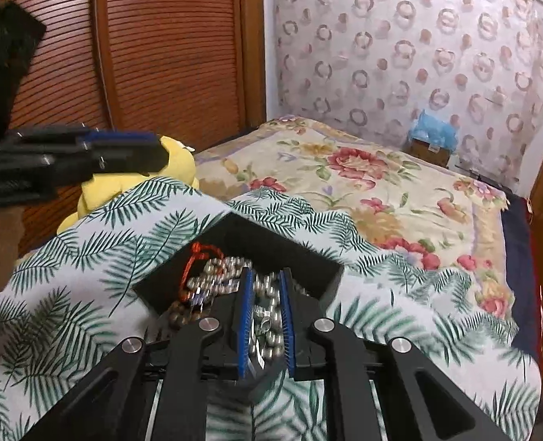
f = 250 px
1. What depth would a depth sensor at the camera report for the spot at pixel (353, 323), in inches? Round it.
About 8 inches from the camera.
2. How much farther off is the spot at pixel (445, 129) than the spot at pixel (96, 101), in inches? Round it.
Estimated 30 inches.
3. The spot at pixel (372, 57) is how far from the camera, in inches? Round it.
I'd estimate 58 inches.
4. Relative to the camera, is the spot at pixel (311, 101) farther off than the spot at pixel (195, 262)?
yep
5. Say the depth of the spot at pixel (182, 296). [inches] Round it.
It's 9 inches away.
6. Measure the spot at pixel (372, 57) to the spot at pixel (445, 129), straight line. [inches] Round it.
30 inches
